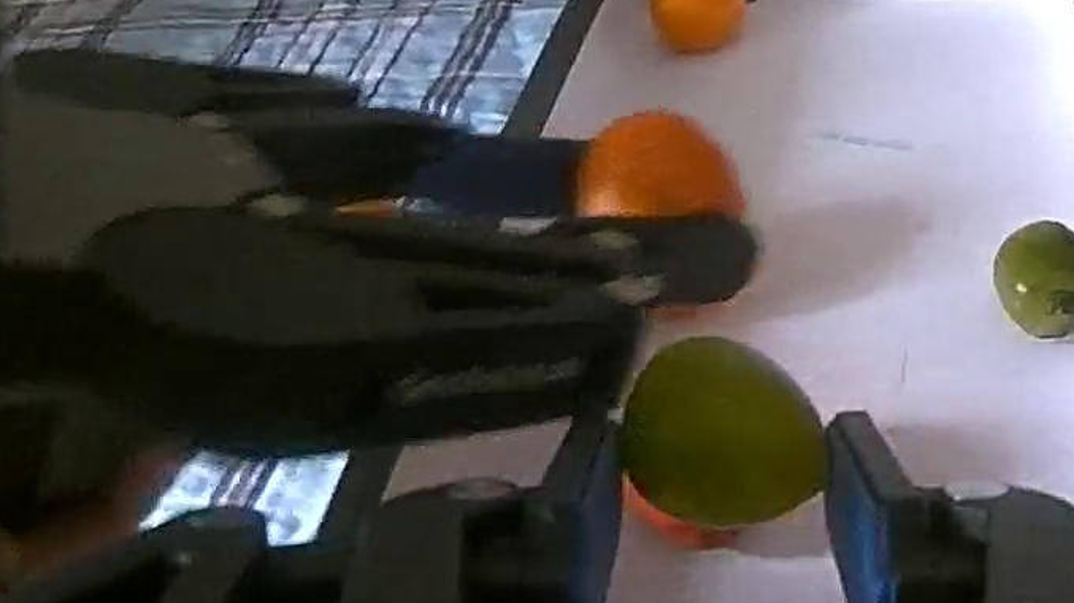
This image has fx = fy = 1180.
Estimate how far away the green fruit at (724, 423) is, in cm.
15.4
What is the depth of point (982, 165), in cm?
36.7
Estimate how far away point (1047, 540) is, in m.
0.087
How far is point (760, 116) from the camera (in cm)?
40.7
